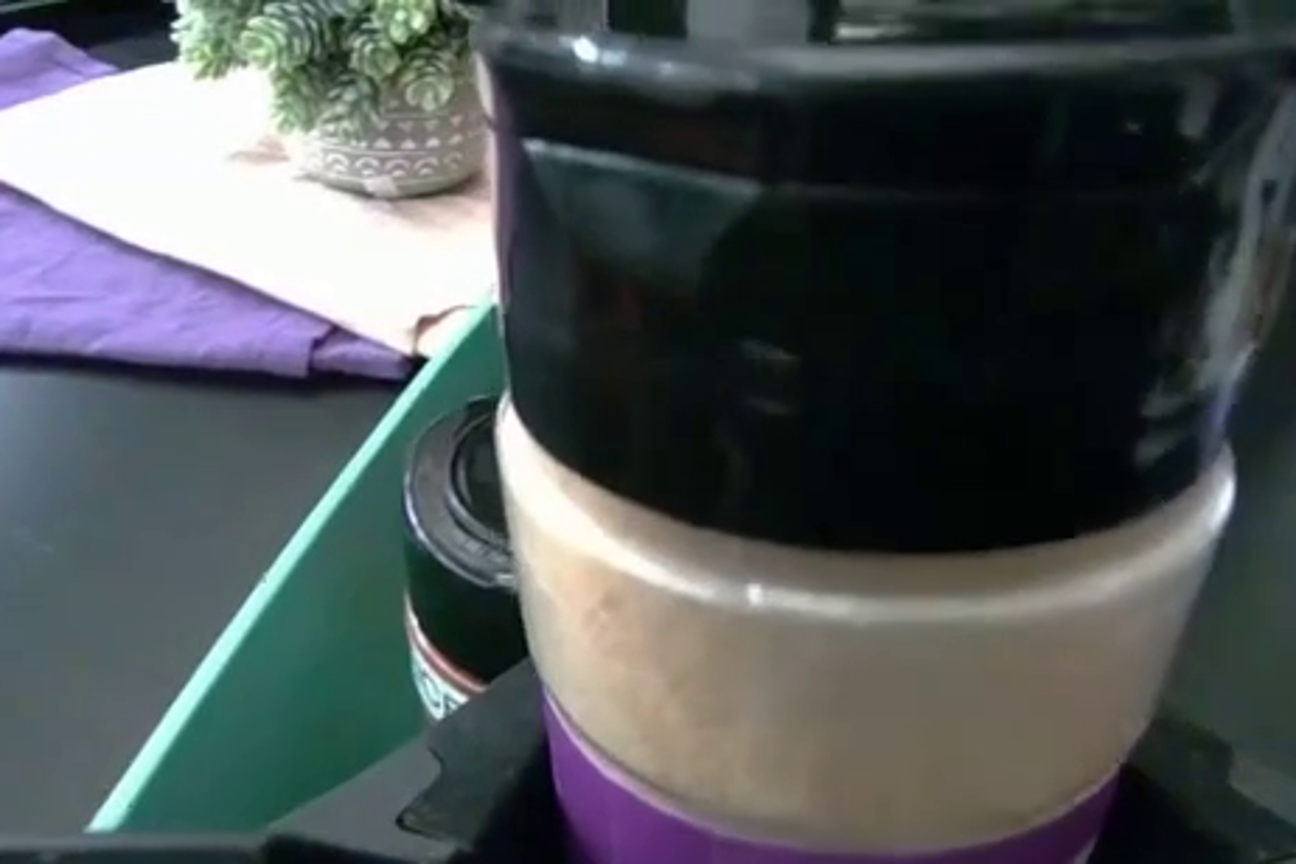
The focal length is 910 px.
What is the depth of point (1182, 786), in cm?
6.5
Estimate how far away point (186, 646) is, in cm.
22.1
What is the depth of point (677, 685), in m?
0.058
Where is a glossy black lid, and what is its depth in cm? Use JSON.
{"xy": [899, 262], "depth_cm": 4.4}
